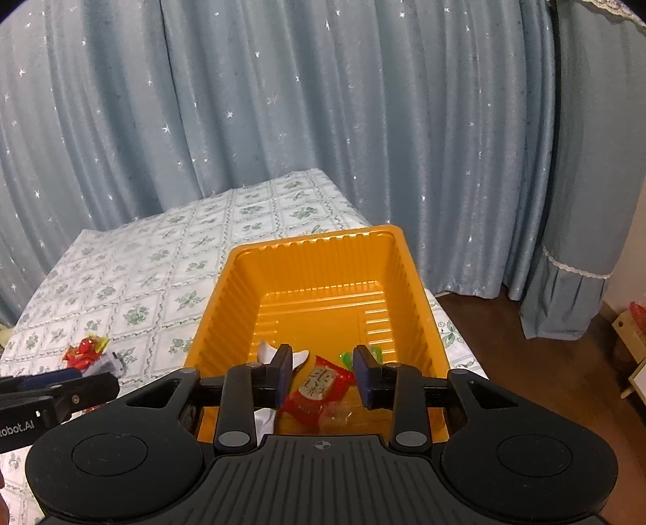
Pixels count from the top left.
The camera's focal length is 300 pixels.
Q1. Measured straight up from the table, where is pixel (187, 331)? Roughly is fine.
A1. 0 inches

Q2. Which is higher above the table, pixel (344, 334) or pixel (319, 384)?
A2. pixel (319, 384)

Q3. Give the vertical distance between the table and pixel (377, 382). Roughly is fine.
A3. 6 inches

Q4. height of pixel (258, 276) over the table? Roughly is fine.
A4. 1 inch

